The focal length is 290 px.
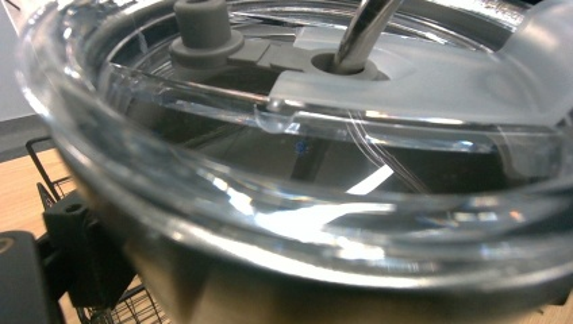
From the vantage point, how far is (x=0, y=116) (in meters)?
1.422

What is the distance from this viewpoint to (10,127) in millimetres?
1458

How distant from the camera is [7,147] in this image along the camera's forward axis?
1387 mm

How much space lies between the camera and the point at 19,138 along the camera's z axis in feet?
4.751

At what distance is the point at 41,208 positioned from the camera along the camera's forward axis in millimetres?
327

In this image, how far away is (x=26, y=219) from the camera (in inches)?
12.37

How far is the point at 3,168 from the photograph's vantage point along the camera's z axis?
374 mm

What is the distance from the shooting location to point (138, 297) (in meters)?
0.259
